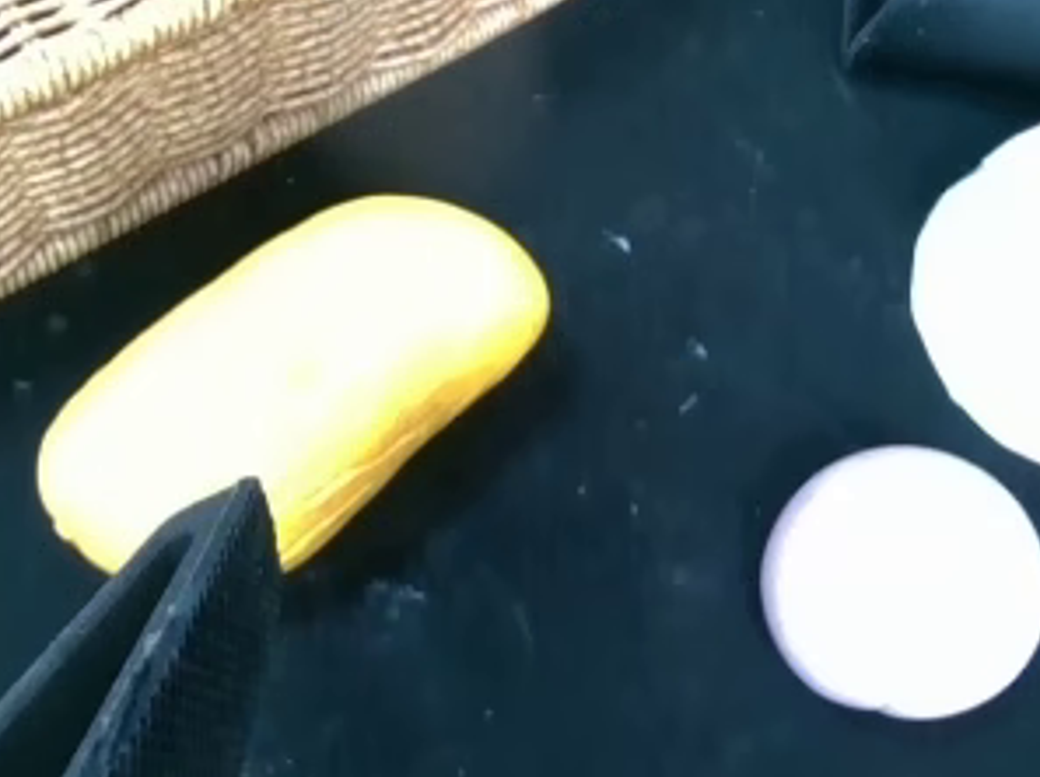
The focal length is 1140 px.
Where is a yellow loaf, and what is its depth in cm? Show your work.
Location: (323, 355)
Opposite edges: (98, 563), (471, 214)
Size in the image = sqrt((471 - 98)^2 + (563 - 214)^2) = 511 px
Physical size: about 11.2 cm
Depth = focal length * physical size / size in the image = 1140 * 11.2 / 511 = 25.0 cm
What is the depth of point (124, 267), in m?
0.280
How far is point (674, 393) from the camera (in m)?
0.305
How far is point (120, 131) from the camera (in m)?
0.250
